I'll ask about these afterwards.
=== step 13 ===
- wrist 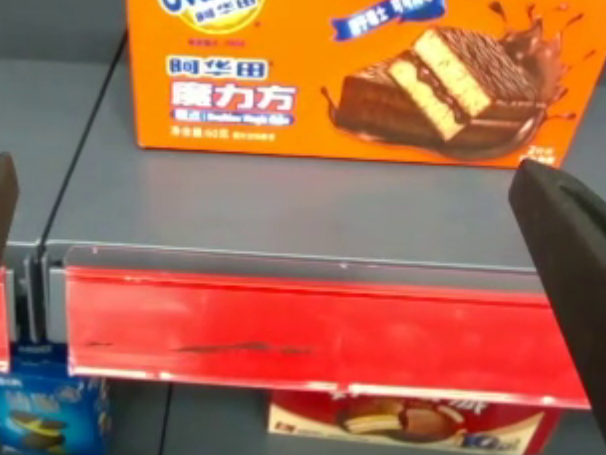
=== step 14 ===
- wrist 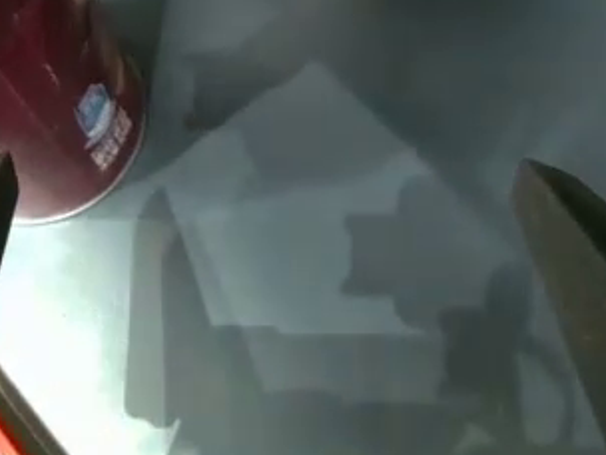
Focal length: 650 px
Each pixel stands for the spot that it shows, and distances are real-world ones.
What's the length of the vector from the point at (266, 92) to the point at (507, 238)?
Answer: about 0.087 m
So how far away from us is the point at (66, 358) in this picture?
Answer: about 0.188 m
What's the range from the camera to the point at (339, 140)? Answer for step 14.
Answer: about 0.209 m
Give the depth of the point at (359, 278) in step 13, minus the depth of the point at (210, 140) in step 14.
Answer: 0.037 m
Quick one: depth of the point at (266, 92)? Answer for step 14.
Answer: about 0.210 m
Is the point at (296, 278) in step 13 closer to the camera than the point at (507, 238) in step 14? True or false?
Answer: false
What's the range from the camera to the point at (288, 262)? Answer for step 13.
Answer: about 0.239 m
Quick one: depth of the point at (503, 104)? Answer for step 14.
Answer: about 0.217 m
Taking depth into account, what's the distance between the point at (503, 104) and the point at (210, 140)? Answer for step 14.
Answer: about 0.095 m
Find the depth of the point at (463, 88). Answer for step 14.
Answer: about 0.217 m
